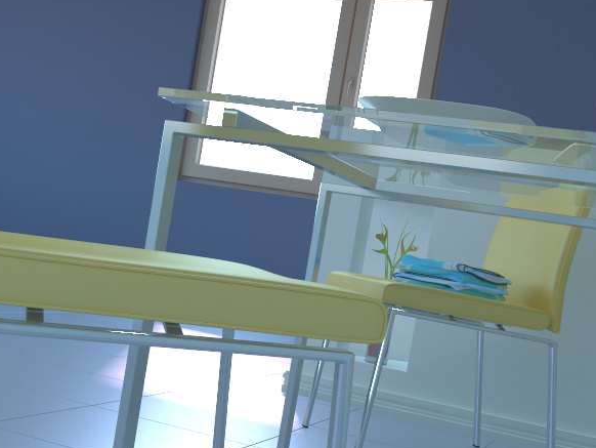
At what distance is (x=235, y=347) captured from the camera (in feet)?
2.45

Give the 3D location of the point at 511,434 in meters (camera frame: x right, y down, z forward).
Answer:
(0.57, 0.56, 2.40)

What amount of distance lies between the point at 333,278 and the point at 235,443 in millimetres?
473

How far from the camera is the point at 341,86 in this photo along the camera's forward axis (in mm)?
5080

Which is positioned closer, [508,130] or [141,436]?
[508,130]

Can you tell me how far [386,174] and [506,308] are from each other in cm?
41

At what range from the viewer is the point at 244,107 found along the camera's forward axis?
1.17 m

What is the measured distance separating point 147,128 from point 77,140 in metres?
0.50

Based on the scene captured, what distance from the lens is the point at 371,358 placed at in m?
2.58

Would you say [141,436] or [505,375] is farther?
[505,375]

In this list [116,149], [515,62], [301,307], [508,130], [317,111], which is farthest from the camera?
[116,149]

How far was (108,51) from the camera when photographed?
18.3 ft

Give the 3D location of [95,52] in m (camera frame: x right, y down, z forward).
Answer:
(-1.23, -1.04, 5.62)

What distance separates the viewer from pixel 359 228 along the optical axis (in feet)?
8.69

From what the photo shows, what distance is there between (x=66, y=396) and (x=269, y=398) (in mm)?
633

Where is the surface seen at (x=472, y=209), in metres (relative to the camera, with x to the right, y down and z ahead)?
(0.33, -0.03, 1.71)

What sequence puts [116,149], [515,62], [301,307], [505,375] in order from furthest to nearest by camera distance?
[116,149] → [515,62] → [505,375] → [301,307]

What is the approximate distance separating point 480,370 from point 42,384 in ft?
3.49

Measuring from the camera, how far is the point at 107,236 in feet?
18.0

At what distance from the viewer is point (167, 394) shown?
2278mm

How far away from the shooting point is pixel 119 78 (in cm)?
554

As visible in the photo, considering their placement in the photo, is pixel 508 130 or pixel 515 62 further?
pixel 515 62

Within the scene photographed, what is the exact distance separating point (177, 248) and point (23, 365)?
9.73 feet
